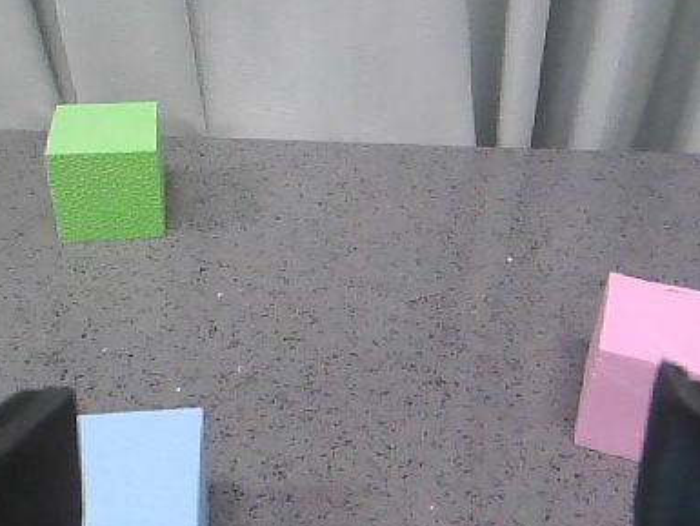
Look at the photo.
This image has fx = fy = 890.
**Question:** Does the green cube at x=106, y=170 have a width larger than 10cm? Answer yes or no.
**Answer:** no

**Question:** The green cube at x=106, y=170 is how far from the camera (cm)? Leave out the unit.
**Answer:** 50.7

